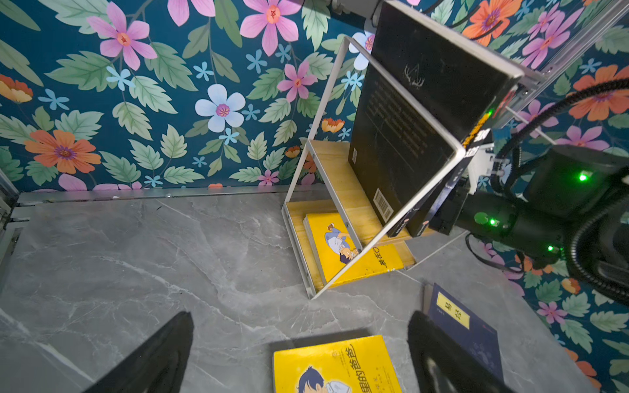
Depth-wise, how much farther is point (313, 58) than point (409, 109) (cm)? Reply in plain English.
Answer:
It's 17.8 cm farther away.
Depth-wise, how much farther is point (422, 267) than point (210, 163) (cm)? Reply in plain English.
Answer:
It's 10.1 cm farther away.
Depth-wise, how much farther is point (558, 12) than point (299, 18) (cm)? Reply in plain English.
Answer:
It's 15.0 cm farther away.
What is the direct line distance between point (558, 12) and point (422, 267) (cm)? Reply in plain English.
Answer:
Somewhere around 62.2 cm.
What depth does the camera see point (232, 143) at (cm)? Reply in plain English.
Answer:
It's about 47.0 cm away.
